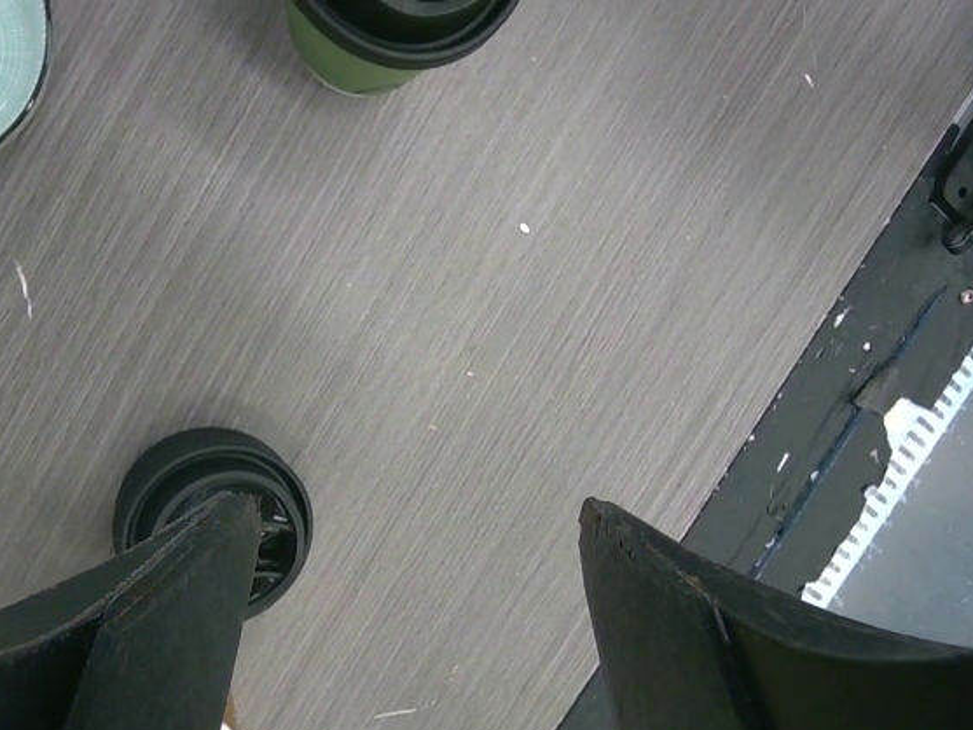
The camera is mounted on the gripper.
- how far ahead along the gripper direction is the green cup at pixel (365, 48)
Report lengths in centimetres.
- 15.1 cm
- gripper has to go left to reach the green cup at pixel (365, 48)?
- Yep
